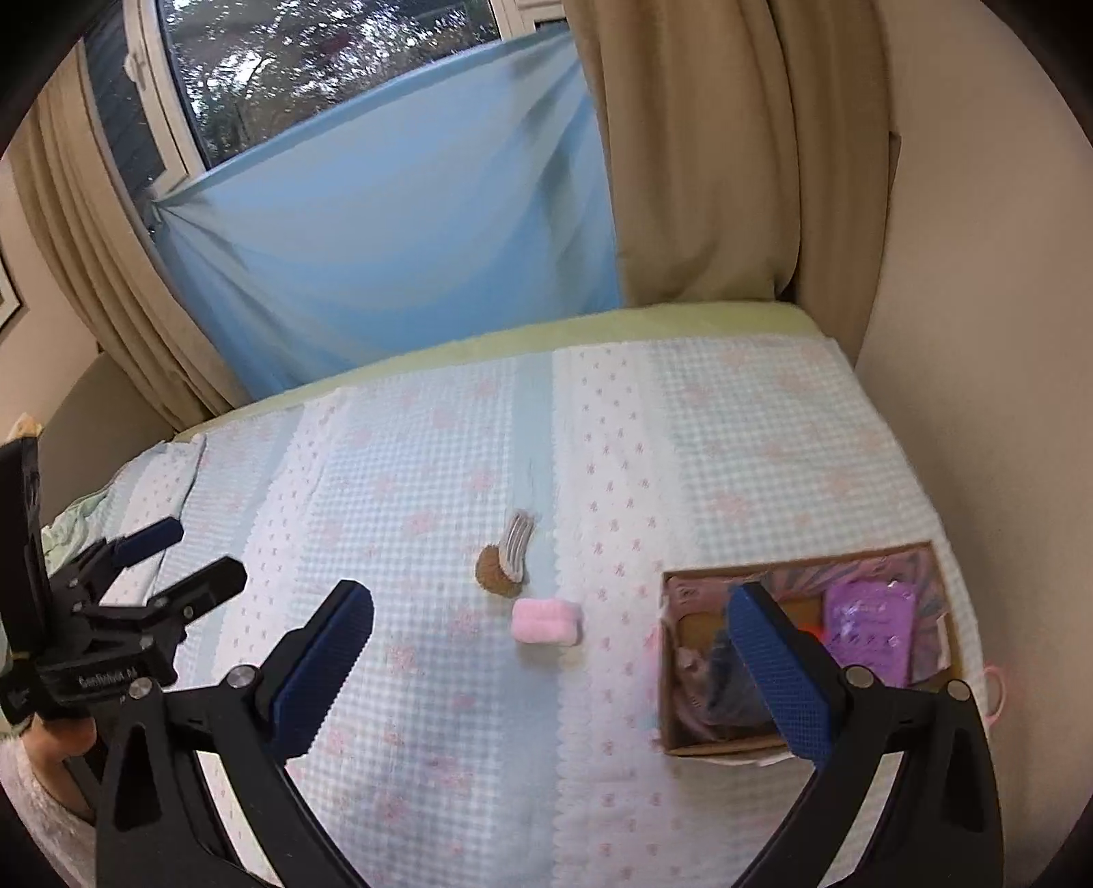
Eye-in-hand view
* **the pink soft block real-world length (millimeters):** 79
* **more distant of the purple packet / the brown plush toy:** brown plush toy
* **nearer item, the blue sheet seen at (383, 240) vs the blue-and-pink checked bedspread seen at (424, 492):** blue-and-pink checked bedspread
